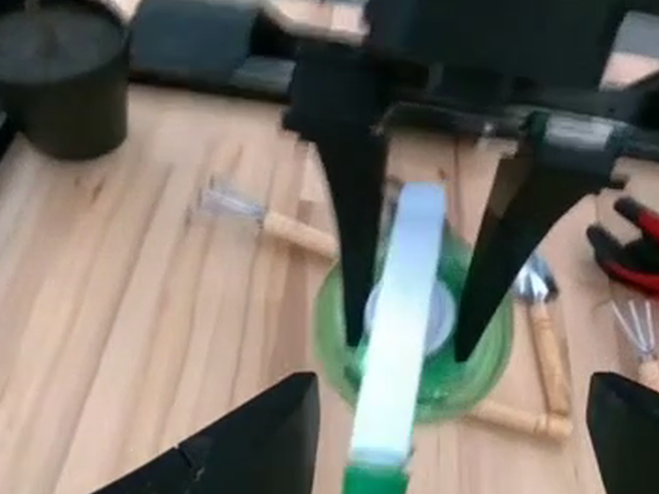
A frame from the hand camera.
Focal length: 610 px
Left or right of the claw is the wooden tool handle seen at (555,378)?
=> right
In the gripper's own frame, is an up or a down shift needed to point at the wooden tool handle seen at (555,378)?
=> down
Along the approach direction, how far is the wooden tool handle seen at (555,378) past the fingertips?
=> roughly 31.7 cm
